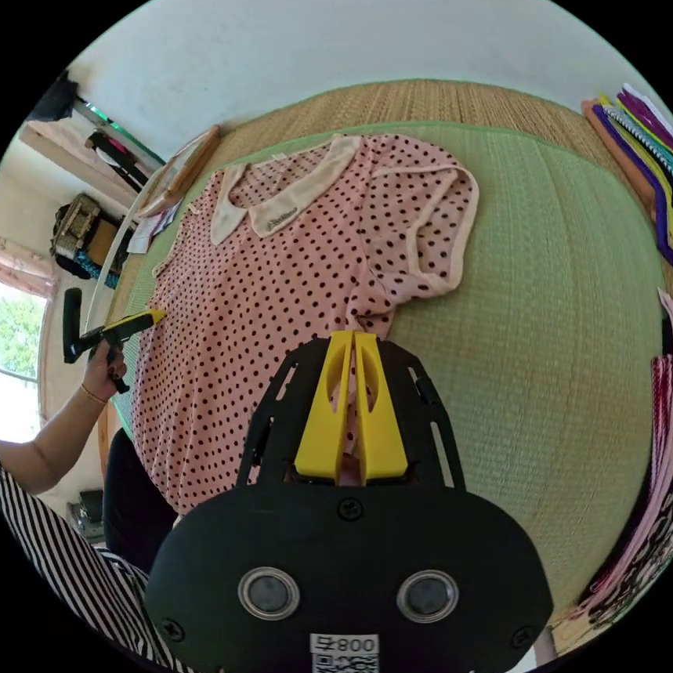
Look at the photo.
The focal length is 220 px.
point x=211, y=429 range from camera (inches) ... 10
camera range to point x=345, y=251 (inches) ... 9
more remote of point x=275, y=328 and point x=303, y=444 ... point x=275, y=328
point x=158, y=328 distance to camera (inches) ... 14
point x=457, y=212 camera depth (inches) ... 7
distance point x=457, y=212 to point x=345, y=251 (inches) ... 5
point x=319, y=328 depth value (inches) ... 8
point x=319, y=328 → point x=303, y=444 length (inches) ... 6
